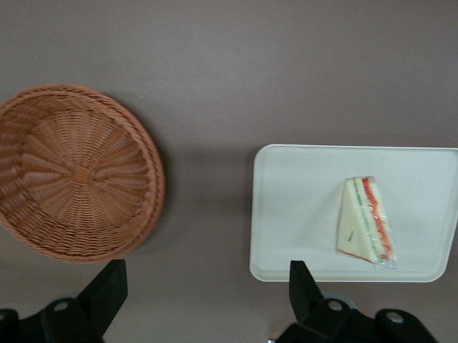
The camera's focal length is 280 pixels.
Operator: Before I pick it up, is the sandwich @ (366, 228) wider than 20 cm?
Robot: No.
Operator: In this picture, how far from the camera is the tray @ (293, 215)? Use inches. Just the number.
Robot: 20
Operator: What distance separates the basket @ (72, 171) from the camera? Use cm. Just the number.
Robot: 48
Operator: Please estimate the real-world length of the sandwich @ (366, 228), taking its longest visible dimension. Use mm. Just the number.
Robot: 143
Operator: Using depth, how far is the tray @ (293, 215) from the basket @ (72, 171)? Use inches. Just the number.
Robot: 16
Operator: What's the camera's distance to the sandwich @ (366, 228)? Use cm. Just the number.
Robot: 44
